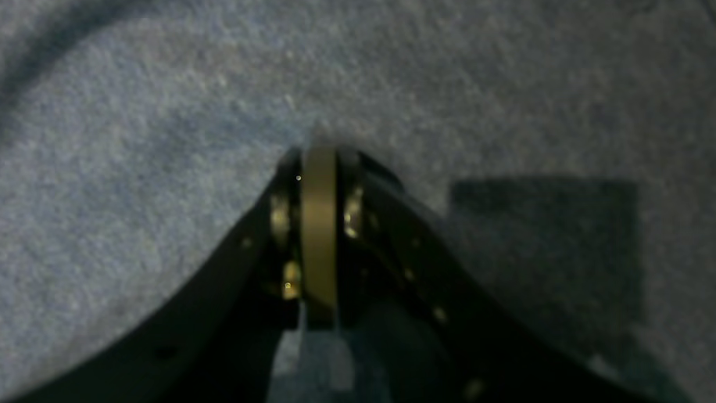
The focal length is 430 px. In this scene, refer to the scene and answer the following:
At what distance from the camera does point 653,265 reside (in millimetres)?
107

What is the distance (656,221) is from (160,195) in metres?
0.14

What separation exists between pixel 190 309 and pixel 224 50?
8.0 centimetres

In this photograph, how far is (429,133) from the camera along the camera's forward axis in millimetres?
114

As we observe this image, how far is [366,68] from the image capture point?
114 mm

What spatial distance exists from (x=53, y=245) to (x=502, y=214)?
0.14 m

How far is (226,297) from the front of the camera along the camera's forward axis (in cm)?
6.8

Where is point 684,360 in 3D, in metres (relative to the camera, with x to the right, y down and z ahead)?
(0.082, 0.040, 0.107)

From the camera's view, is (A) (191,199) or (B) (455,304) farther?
(A) (191,199)

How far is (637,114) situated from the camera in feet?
0.34

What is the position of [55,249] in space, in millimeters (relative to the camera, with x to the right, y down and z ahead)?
(-99, 16, 139)

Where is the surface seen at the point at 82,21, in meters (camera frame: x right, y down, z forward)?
(-0.082, -0.053, 0.125)

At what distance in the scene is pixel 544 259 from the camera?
11.3cm

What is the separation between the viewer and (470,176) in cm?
11.4

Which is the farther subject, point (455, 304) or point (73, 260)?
point (73, 260)

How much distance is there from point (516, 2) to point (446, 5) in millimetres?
17

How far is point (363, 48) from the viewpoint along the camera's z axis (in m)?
0.11

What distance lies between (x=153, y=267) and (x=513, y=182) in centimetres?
11.0

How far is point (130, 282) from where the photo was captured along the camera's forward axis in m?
0.14

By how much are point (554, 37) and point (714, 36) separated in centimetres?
3.5

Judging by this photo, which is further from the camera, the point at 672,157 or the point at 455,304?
the point at 672,157
